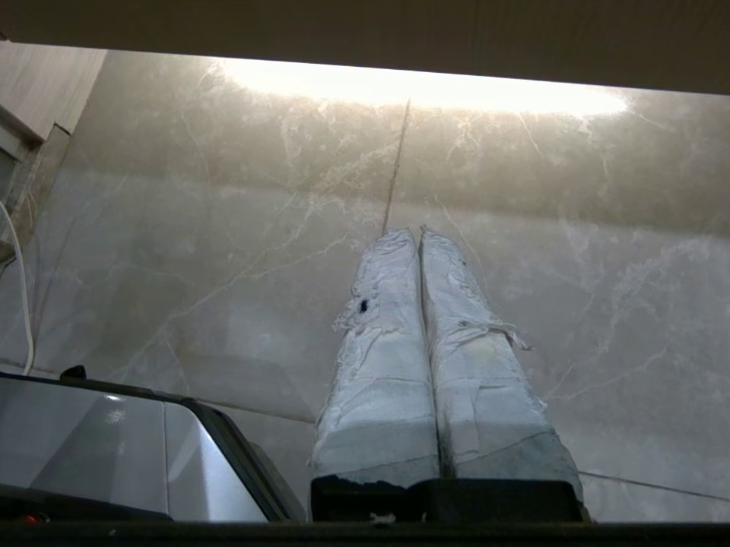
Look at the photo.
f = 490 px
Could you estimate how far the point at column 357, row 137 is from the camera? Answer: The point at column 357, row 137 appears at a camera distance of 27.2in.
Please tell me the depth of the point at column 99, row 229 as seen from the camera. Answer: In this image, the depth of the point at column 99, row 229 is roughly 27.5in.
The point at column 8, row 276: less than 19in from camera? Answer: no
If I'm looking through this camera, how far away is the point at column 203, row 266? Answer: In this image, the depth of the point at column 203, row 266 is roughly 25.5in.
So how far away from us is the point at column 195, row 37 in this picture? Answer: Seen from the camera, the point at column 195, row 37 lies at a depth of 22.1in.
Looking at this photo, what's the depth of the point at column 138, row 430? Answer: Measured from the camera, the point at column 138, row 430 is 15.9in away.
